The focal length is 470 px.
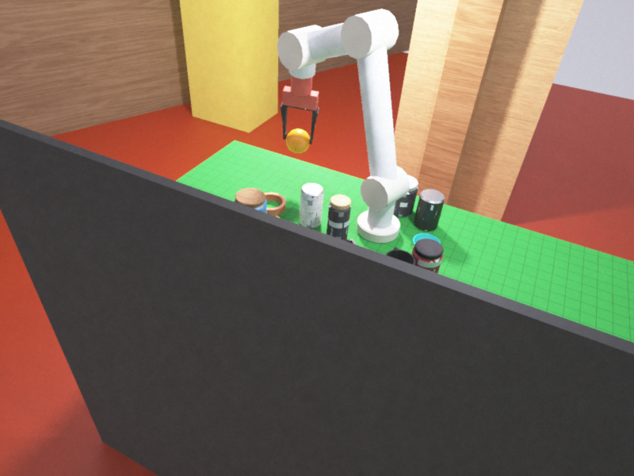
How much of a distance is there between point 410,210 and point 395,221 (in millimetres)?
97

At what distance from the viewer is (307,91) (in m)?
1.336

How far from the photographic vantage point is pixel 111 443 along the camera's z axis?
1.654 meters

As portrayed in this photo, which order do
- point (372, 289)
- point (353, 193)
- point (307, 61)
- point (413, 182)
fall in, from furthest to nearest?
point (353, 193)
point (413, 182)
point (307, 61)
point (372, 289)

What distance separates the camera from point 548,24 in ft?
7.158

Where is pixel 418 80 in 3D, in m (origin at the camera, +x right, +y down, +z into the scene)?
(0.560, -0.864, 2.591)

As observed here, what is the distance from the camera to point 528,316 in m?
0.576

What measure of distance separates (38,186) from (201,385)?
0.545 metres

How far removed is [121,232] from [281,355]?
0.377m

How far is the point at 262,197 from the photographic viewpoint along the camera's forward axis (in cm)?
126.6

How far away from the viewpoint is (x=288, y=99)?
1.373 metres

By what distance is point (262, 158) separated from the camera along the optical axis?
1.720m

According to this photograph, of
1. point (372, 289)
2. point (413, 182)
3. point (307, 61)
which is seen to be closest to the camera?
point (372, 289)

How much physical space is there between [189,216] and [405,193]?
0.735 m

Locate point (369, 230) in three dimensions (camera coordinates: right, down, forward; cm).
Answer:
(15.2, -2.2, 136.2)

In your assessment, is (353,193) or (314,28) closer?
(314,28)

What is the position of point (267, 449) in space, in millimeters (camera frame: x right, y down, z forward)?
(-117, 497, 1111)

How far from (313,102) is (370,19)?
1.072 ft

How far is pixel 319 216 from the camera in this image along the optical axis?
54.86 inches

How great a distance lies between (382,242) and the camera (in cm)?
136.9

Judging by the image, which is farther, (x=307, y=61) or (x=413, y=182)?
(x=413, y=182)

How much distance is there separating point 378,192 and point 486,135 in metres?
1.577

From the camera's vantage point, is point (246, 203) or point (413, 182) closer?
point (246, 203)
